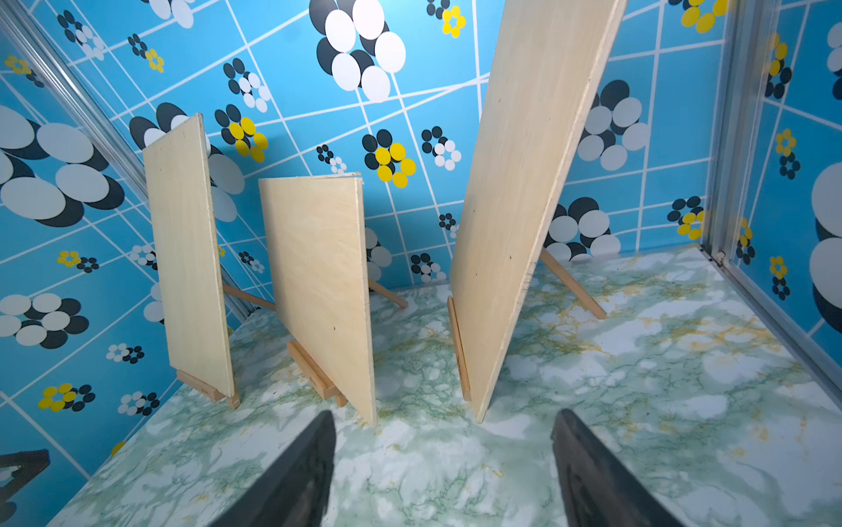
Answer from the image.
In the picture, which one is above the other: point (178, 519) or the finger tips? the finger tips
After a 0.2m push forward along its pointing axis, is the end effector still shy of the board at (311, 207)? yes
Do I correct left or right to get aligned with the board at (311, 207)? left
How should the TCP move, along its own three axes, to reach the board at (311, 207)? 0.176m to the left, then 0.033m down, then 0.325m forward
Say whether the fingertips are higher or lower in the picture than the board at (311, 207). lower
